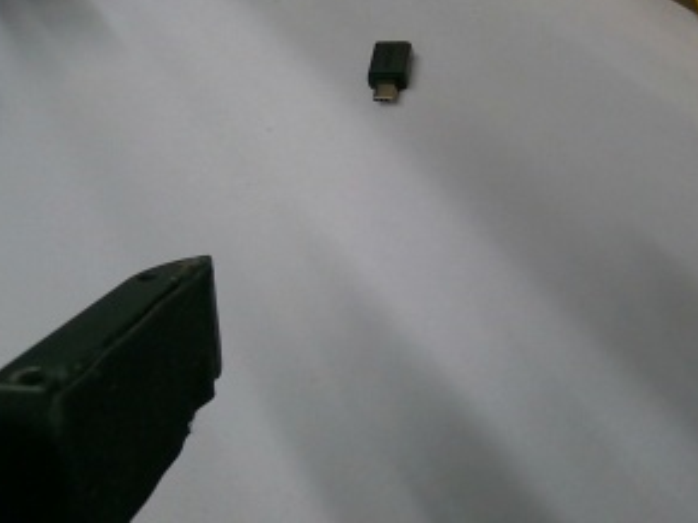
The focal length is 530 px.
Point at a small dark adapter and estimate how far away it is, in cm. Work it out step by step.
Position in the image: (391, 56)
Edges: (369, 72), (410, 72)
Span in the image = 410 − 369 = 41 px
Actual span ≈ 1.5 cm
Depth = focal length × actual span / span in the image = 530 × 1.5 / 41 = 19.4 cm
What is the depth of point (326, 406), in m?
0.142
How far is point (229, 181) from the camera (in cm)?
18.4
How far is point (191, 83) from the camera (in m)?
0.211
